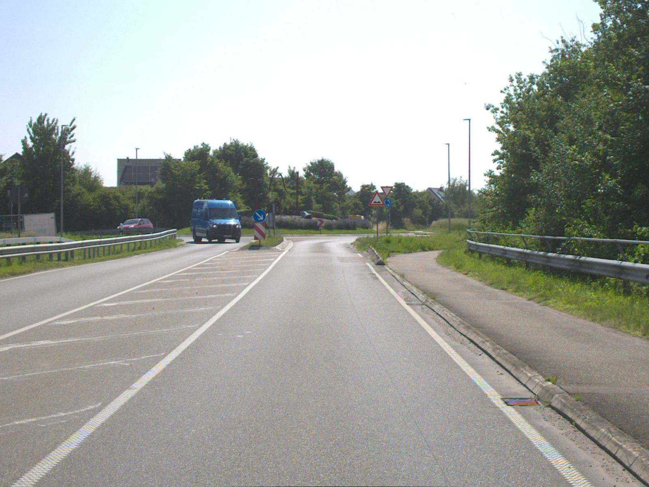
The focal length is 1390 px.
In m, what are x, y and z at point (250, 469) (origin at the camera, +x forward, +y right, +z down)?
(8.51, -0.46, 1.37)

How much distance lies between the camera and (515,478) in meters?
8.40

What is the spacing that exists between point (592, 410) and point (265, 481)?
3495mm

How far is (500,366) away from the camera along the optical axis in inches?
583

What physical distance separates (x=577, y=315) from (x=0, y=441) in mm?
13872

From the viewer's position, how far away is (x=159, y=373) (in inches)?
547

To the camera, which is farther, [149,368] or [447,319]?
[447,319]

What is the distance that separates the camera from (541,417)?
35.9 ft

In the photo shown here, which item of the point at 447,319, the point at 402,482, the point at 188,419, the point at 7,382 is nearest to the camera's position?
the point at 402,482

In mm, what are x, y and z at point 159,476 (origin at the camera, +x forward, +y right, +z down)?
(8346, -989, 1385)

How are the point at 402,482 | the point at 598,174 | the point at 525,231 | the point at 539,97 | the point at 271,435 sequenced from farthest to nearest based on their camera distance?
the point at 539,97 > the point at 525,231 > the point at 598,174 > the point at 271,435 > the point at 402,482

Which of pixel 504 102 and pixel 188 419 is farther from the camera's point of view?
pixel 504 102

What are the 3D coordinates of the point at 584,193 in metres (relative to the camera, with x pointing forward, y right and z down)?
(33.41, 6.27, -1.20)

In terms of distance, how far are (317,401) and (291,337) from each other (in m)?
6.29

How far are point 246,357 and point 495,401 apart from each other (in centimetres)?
430

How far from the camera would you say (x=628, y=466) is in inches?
342

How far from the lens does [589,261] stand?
27875 mm

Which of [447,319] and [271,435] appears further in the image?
[447,319]

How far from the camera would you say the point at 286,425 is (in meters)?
10.4

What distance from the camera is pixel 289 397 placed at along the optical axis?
39.9 feet

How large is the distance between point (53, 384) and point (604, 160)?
20.4 metres

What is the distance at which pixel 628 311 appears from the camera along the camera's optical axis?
2000cm

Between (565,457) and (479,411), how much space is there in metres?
2.26
